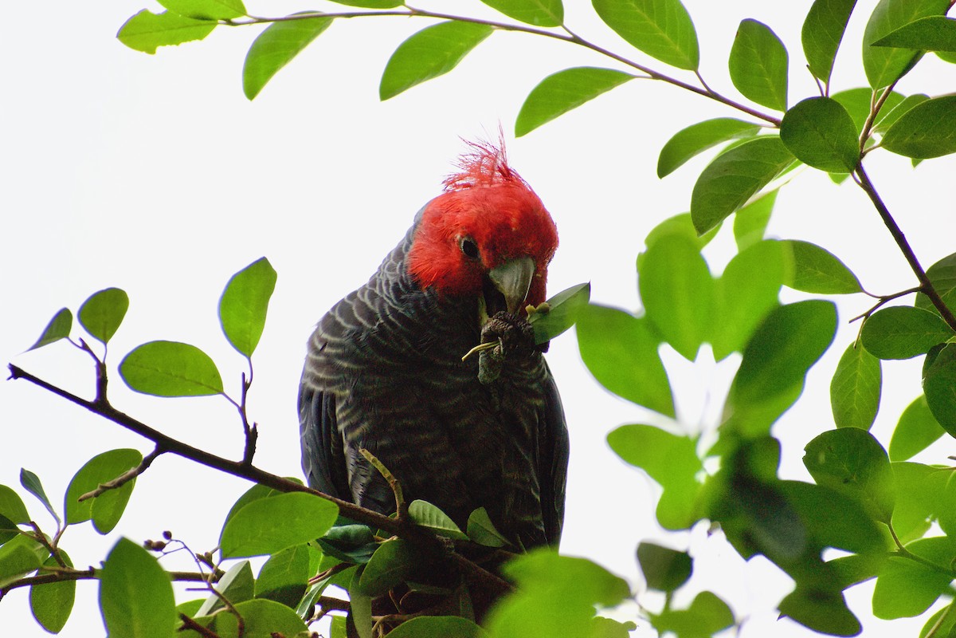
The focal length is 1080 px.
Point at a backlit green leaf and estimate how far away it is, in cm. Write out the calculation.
Pixel: (276, 524)
Edge pixels: (219, 541), (338, 507)
Size in the image = sqrt((338 - 219)**2 + (541 - 507)**2) = 124 px
True size ~ 7.2 cm
Depth = focal length * true size / size in the image = 1080 * 7.2 / 124 = 62.7 cm
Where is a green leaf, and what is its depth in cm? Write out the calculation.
Pixel: (677, 293)
Edge pixels: (665, 235), (691, 360)
Size in the image = sqrt((691 - 665)**2 + (360 - 235)**2) = 128 px
True size ~ 5.1 cm
Depth = focal length * true size / size in the image = 1080 * 5.1 / 128 = 43.0 cm
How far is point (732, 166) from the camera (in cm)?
68.2
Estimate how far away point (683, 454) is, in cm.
42.7
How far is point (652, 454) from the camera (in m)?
0.43
